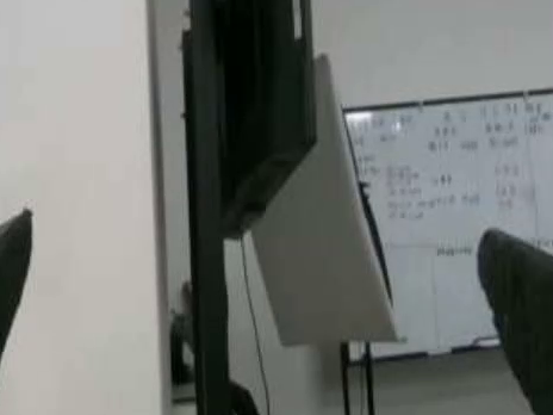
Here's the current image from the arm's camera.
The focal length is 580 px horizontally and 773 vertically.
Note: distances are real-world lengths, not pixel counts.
Please give distance of pixel x=117, y=302 from pixel x=385, y=90. -> The distance is about 254.2 centimetres.
Is it more than 140 centimetres from the camera to pixel x=385, y=90? -> yep
What distance separates pixel x=296, y=64 from the camera? -> 83.6 centimetres.
What's the z-distance of pixel x=17, y=193 from the camera? -> I'd say 78.9 centimetres.
Quick check: how far is pixel x=49, y=227 from pixel x=147, y=370? -> It comes to 20.6 centimetres.
In terms of distance from the camera, by what margin does pixel x=534, y=208 exceed pixel x=117, y=302? -> Close to 231.8 centimetres.
